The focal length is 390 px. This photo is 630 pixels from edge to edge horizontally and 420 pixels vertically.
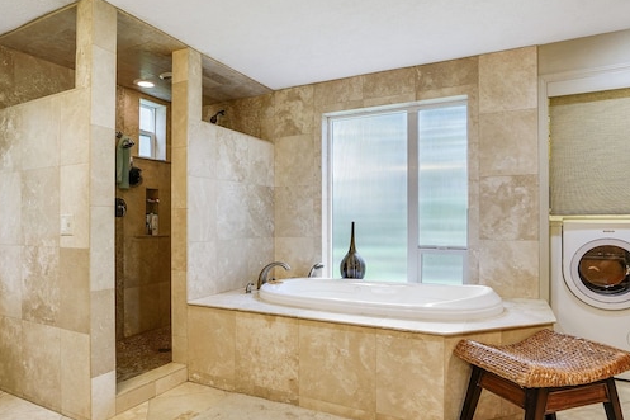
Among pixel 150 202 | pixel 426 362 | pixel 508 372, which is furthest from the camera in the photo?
pixel 150 202

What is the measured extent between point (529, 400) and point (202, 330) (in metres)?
1.93

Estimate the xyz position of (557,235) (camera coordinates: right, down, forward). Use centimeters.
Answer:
(171, 18, 282)

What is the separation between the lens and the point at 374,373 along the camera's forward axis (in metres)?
2.07

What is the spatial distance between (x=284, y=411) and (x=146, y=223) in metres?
2.30

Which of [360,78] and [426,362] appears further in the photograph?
[360,78]

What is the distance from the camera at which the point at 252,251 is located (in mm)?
3435

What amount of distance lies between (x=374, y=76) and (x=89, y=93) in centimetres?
223

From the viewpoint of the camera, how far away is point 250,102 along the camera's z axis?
3887 millimetres

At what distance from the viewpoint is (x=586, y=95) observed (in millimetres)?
2822

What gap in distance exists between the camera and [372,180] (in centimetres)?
355

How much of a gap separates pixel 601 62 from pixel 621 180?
0.82m

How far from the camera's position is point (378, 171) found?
3.52 meters

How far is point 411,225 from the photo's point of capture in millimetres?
3354

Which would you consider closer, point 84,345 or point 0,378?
point 84,345

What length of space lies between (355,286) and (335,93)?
1.72 m

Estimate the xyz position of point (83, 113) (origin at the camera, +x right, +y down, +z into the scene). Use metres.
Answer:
(-1.30, -0.54, 2.12)

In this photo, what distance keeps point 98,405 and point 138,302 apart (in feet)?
5.14

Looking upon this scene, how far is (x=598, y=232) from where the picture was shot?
2.68 metres

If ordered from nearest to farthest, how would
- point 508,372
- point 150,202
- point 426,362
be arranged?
point 508,372 < point 426,362 < point 150,202

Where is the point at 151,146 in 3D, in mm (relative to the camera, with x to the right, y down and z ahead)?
(-1674, -645, 3902)

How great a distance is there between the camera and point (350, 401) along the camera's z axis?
2.14 meters

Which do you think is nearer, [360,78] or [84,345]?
[84,345]
